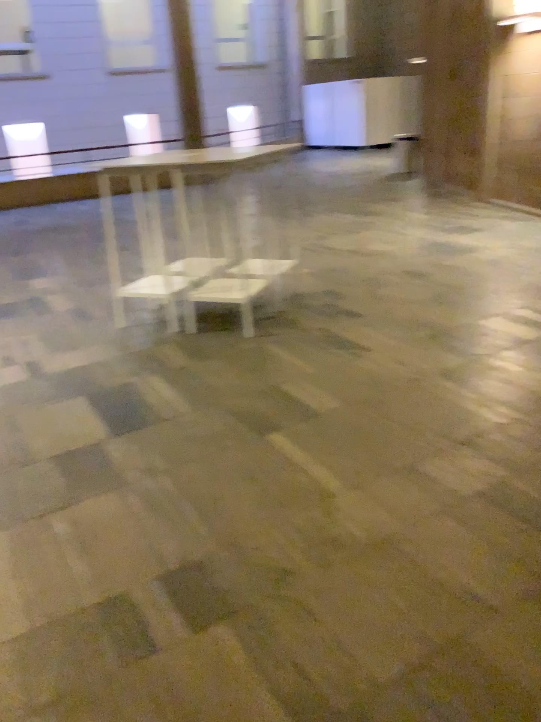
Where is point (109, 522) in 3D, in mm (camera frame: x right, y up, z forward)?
(-630, -666, 2371)

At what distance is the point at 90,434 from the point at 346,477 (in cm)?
133

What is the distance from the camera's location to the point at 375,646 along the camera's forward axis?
5.72 ft

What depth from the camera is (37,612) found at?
77.2 inches

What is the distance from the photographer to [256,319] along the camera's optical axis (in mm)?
4523

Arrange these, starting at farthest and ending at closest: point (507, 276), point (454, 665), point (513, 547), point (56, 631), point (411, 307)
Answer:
point (507, 276)
point (411, 307)
point (513, 547)
point (56, 631)
point (454, 665)

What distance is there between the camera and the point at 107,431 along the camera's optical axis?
3.06 meters

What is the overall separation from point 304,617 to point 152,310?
11.2 ft

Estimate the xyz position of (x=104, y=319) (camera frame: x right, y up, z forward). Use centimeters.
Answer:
(-133, 28, 482)

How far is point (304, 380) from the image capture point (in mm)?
3469

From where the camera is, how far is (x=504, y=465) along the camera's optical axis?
2547 millimetres

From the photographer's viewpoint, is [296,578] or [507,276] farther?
[507,276]

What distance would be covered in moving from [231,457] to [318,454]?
1.32 feet

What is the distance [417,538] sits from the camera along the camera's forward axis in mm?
2160

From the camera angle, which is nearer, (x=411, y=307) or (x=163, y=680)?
(x=163, y=680)

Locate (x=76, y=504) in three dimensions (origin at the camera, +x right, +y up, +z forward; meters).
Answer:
(-0.80, -0.63, 2.49)

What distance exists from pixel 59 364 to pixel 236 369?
121 cm

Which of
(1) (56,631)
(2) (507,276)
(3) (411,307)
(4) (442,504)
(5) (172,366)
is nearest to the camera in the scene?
(1) (56,631)

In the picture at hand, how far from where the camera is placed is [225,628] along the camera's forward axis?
1.84 meters

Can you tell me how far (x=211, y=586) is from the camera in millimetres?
2014

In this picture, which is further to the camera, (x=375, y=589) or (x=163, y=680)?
(x=375, y=589)

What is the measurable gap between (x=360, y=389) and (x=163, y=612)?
174 centimetres

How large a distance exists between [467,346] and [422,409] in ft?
2.93
